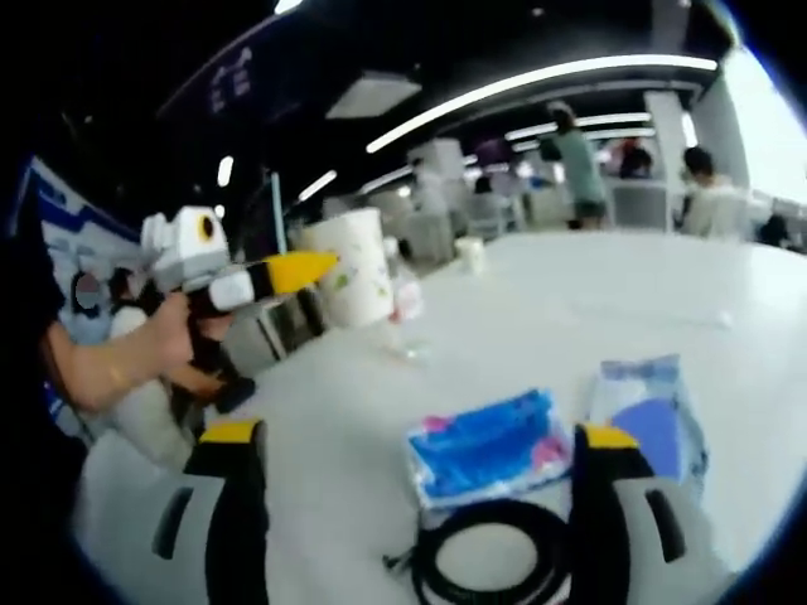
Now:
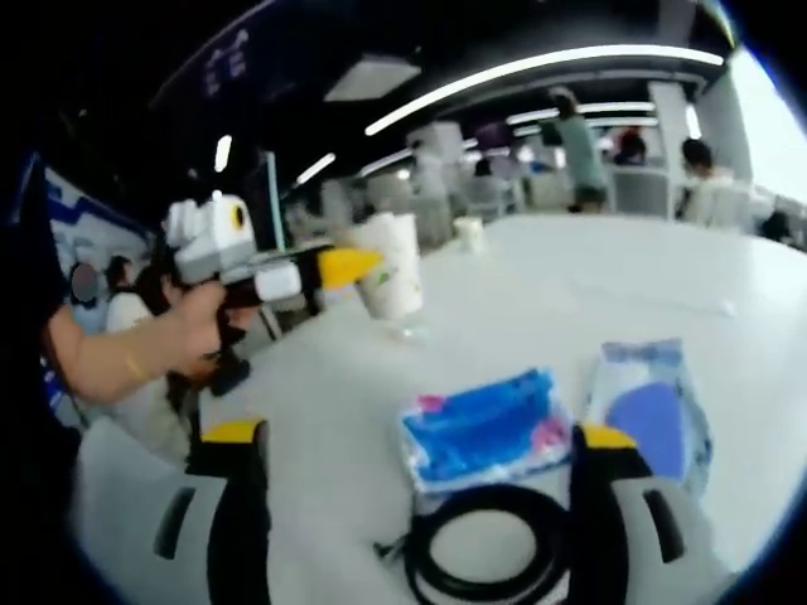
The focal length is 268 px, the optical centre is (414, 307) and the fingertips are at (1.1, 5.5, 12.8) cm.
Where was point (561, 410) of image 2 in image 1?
[560, 428]
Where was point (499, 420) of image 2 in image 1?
[502, 439]
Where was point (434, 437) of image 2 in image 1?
[438, 456]
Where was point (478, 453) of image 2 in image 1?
[482, 470]
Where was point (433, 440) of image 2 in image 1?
[437, 459]
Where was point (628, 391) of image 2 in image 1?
[626, 407]
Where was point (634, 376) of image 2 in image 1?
[632, 393]
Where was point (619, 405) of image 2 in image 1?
[617, 420]
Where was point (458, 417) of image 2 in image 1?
[462, 437]
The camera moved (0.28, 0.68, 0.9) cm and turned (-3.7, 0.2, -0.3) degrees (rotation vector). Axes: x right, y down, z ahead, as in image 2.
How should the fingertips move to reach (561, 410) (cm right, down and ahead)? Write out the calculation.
Match in image 1: (560, 428)
Lens distortion: too large to triangulate
Depth ≈ 19.4 cm
Right of the camera ≈ 12.6 cm
Down from the camera ≈ 8.8 cm
Offset = (right, down, depth) - fingertips = (12.6, 8.8, 19.4) - (1.1, 5.5, 12.8) = (11.5, 3.3, 6.6) cm
Is that point where the fingertips would close? no
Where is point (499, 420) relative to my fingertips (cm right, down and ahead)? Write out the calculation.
Match in image 1: (502, 439)
Lens distortion: too large to triangulate
Depth ≈ 18.8 cm
Right of the camera ≈ 6.6 cm
Down from the camera ≈ 8.7 cm
Offset = (right, down, depth) - fingertips = (6.6, 8.7, 18.8) - (1.1, 5.5, 12.8) = (5.5, 3.2, 6.0) cm
Is that point where the fingertips would close? no
